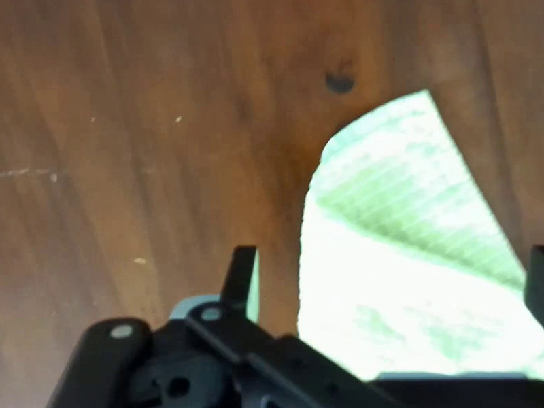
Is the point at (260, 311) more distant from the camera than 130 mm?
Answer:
yes
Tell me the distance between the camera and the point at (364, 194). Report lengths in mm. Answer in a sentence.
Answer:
From the viewpoint of this photo, the point at (364, 194) is 319 mm away.
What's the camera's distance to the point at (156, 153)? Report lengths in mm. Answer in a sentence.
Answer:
The camera's distance to the point at (156, 153) comes out to 326 mm.
